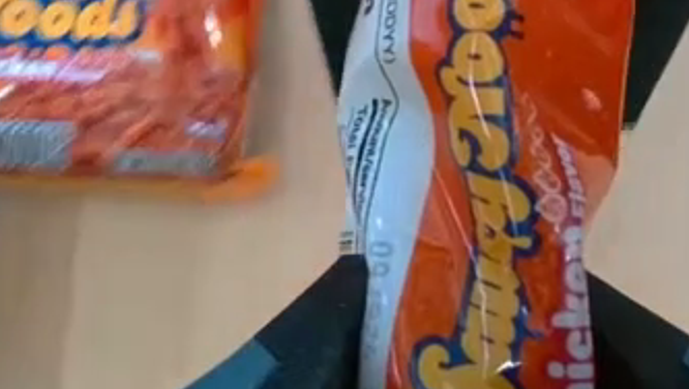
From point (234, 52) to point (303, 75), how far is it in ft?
0.12

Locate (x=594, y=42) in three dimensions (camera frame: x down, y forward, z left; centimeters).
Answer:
(-2.0, 8.6, -3.3)

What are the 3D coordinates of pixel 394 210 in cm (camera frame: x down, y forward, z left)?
(0.2, 8.4, -0.6)

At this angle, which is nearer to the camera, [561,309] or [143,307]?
[561,309]

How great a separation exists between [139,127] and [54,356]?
0.10 metres

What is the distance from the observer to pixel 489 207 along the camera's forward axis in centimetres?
7.8

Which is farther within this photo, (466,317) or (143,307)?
(143,307)

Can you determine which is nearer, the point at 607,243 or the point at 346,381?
the point at 346,381

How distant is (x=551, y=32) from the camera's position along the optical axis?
0.08 metres

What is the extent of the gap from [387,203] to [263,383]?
29 mm

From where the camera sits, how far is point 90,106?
23.1 cm

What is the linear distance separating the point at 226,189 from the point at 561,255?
0.17 meters

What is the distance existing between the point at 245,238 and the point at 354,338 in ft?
0.60

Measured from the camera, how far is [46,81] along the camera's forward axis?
235 mm

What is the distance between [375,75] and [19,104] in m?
0.18

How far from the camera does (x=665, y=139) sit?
0.24m

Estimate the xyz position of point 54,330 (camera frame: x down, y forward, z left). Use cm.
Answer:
(5.1, 26.4, 11.0)

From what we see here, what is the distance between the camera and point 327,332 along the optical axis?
78mm

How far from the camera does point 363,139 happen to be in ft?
0.30

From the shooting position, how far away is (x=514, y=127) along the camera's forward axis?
0.08m

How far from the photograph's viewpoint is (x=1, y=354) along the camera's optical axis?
10.46 inches
